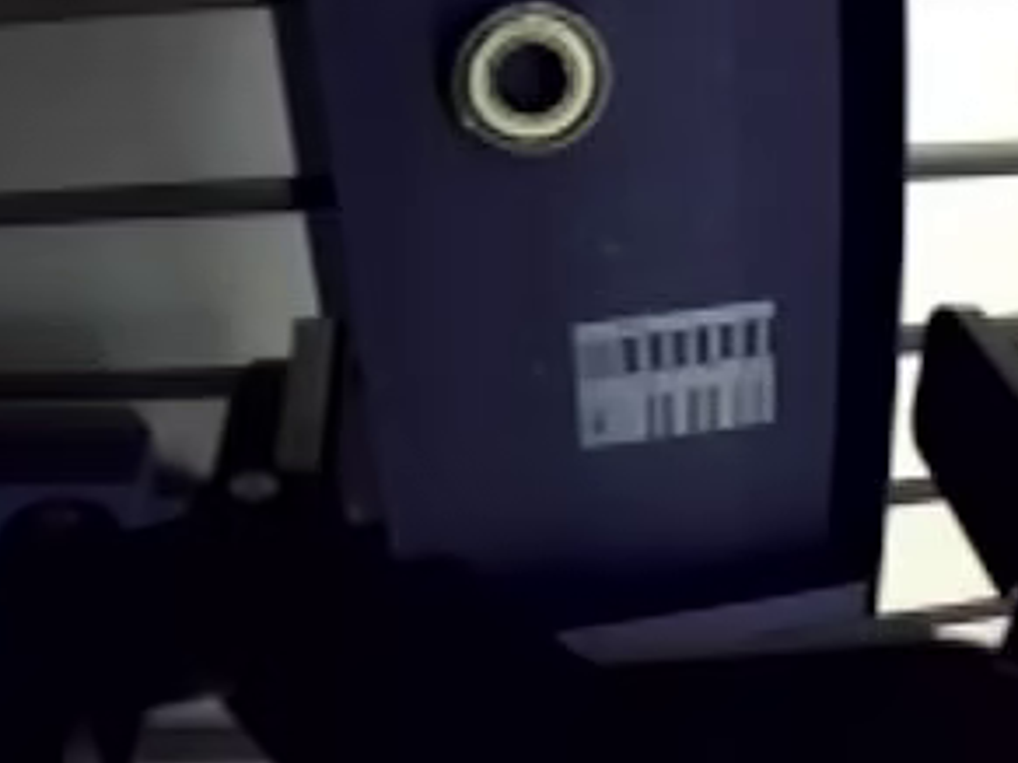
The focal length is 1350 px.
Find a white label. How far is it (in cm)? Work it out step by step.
Location: (680, 362)
Edge pixels: (580, 387), (774, 363)
Size in the image = sqrt((774 - 580)^2 + (387 - 363)^2) = 195 px
True size: about 5.0 cm
Depth = focal length * true size / size in the image = 1350 * 5.0 / 195 = 34.6 cm
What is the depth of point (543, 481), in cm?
33.9
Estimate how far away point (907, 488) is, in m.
0.354
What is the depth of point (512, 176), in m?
0.307
